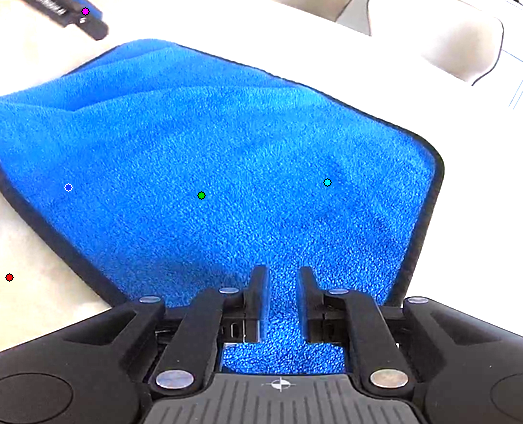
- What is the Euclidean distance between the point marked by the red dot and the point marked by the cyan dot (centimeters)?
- Roughly 21.0 cm.
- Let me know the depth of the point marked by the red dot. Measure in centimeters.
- Roughly 15.5 cm.
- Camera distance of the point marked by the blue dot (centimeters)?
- Roughly 19.9 cm.
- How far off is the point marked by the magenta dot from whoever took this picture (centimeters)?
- Roughly 23.0 cm.
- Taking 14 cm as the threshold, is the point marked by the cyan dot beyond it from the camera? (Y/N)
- Y.
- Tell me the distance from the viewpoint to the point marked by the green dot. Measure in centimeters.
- Roughly 21.7 cm.
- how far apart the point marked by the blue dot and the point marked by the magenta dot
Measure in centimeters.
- Roughly 14.9 cm.
